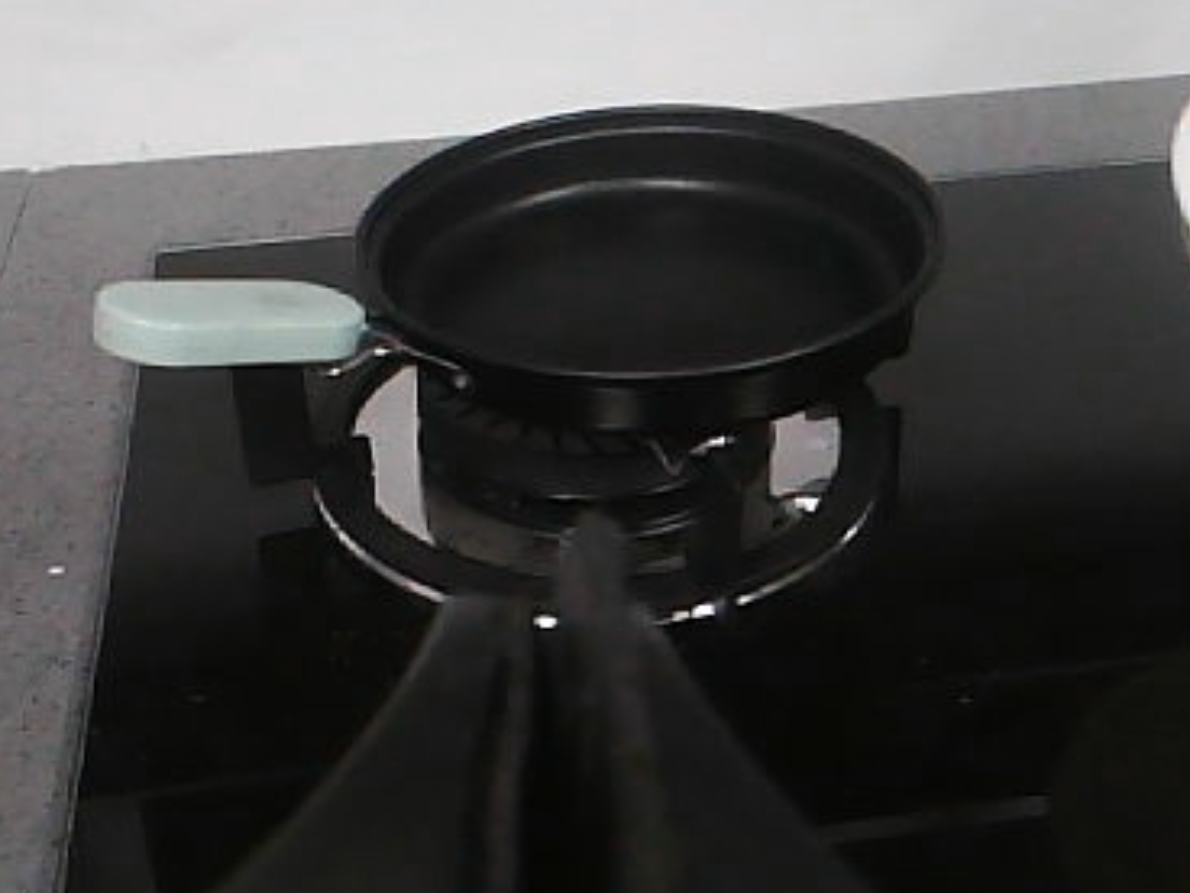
[request] How long is the light green handle from one end to the other in m? Digits only.
[reply] 0.063
[request] How far is the light green handle from me, looking through this camera in m? Digits only.
[reply] 0.356
